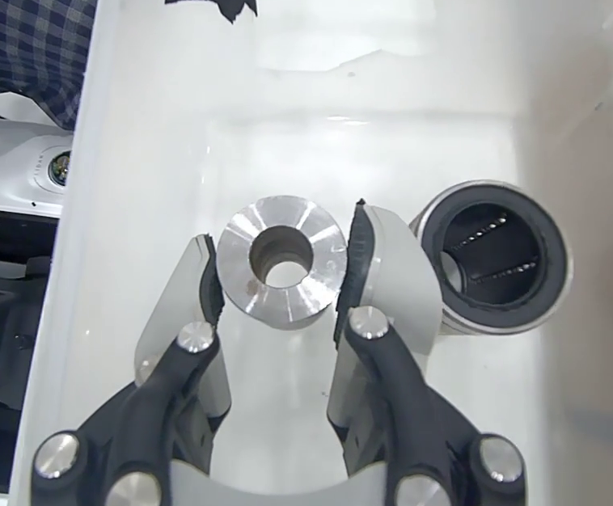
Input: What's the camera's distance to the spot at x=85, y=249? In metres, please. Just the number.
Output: 0.111
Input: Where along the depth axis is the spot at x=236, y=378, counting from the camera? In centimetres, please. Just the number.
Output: 18.1
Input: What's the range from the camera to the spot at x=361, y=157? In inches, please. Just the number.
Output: 8.0
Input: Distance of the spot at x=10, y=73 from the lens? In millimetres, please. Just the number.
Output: 378
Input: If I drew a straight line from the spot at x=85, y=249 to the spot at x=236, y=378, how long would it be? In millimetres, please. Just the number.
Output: 97
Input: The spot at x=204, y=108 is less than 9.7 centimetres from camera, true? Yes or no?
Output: No
